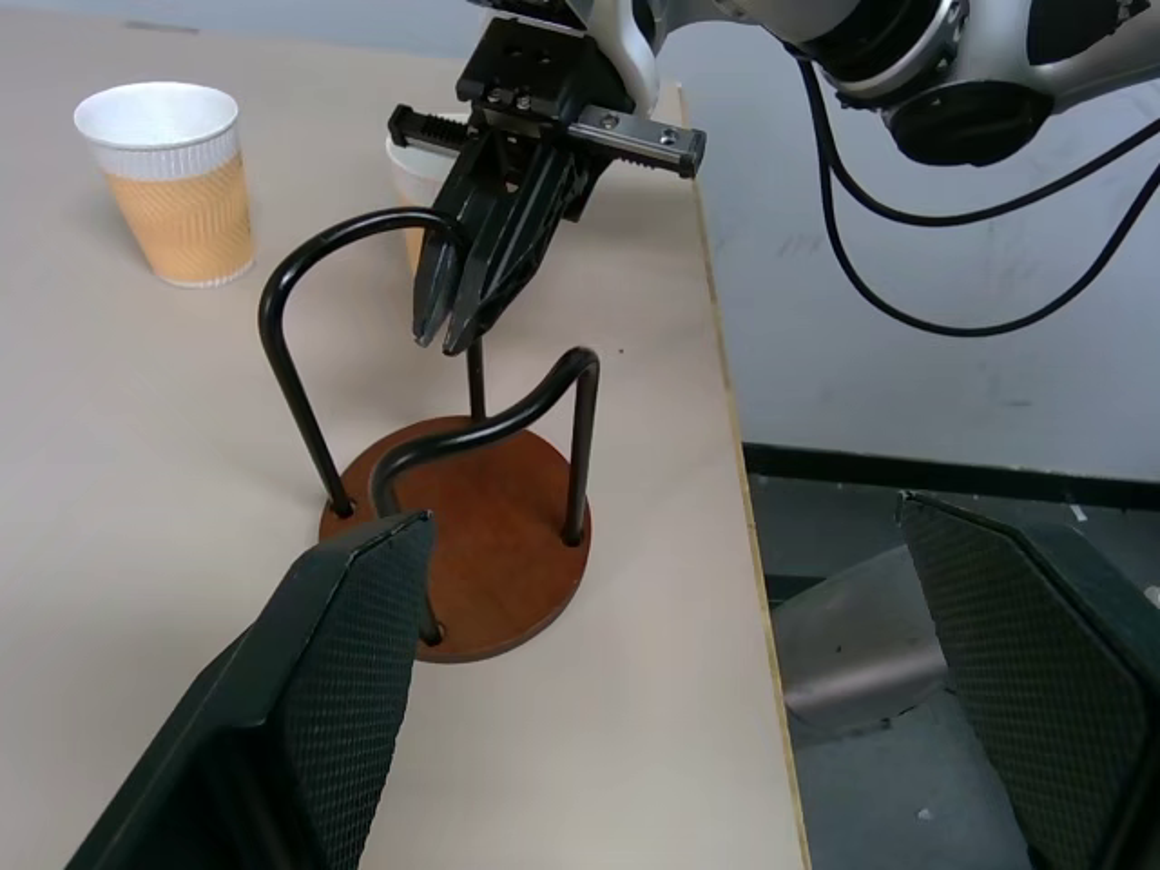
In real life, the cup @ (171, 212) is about 10 cm long.
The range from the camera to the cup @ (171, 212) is 34 cm.
